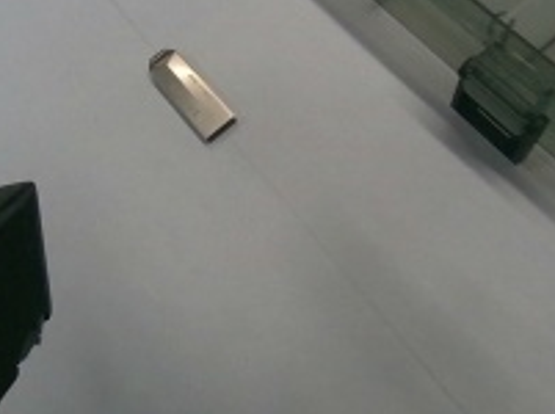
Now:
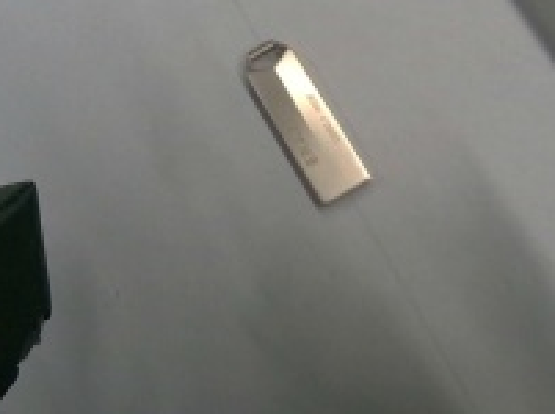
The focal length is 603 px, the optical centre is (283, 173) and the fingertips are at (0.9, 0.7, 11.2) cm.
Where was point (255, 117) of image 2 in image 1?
[160, 99]
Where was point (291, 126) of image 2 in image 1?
[180, 95]
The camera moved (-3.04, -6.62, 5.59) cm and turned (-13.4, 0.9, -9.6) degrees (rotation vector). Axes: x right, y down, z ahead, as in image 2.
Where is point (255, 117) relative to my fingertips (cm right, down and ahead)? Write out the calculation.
In image 1: (160, 99)
Lens distortion: small
Corrected for the turn = (160, 99) rotated by (13.4, -0.9, 9.6) degrees = (169, -73)
Shift in y = -73 - 117 = -190 px
Pixels from centre = -73 - 173 = -246 px
Depth = (focal length * move down - pixels from centre * move ahead) / shift = (603 * (-6.62) - (-246) * 5.59) / (-190) = (-3991.86 - (-1375.14)) / (-190) = -2616.72 / (-190) = 13.8 cm
Right of the camera = (x - centre x) * depth / focal length = (255 - 283) * 13.8 / 603 = -0.6 cm
Down from the camera = (y - centre y) * depth / focal length = (117 - 173) * 13.8 / 603 = -1.3 cm
From the fingertips = (right, down, depth) - fingertips = (-0.6, -1.3, 13.8) - (0.9, 0.7, 11.2) = (-1.5, -2.0, 2.6) cm
Would the fingertips close on that exact spot? no
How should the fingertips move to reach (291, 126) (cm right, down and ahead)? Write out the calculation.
In image 1: (180, 95)
Lens distortion: small
Corrected for the turn = (180, 95) rotated by (13.4, -0.9, 9.6) degrees = (191, -74)
Shift in y = -74 - 126 = -200 px
Pixels from centre = -74 - 173 = -247 px
Depth = (focal length * move down - pixels from centre * move ahead) / shift = (603 * (-6.62) - (-247) * 5.59) / (-200) = (-3991.86 - (-1380.73)) / (-200) = -2611.13 / (-200) = 13.1 cm
Right of the camera = (x - centre x) * depth / focal length = (291 - 283) * 13.1 / 603 = 0.2 cm
Down from the camera = (y - centre y) * depth / focal length = (126 - 173) * 13.1 / 603 = -1.0 cm
From the fingertips = (right, down, depth) - fingertips = (0.2, -1.0, 13.1) - (0.9, 0.7, 11.2) = (-0.7, -1.7, 1.9) cm
Would the fingertips close on that exact spot? no
